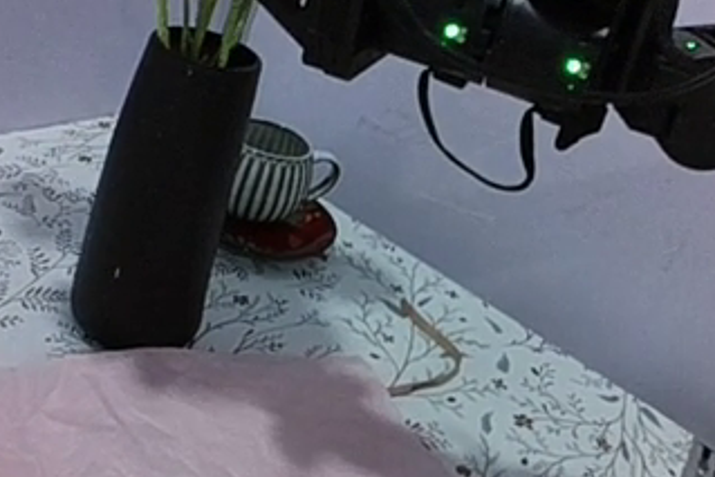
* **foreground pick, the black vase at (160, 202) vs the red saucer at (305, 236):** the black vase
* **gripper opening for the black vase at (160, 202):** 8 cm
* **distance the red saucer at (305, 236) to the black vase at (160, 202):** 26 cm
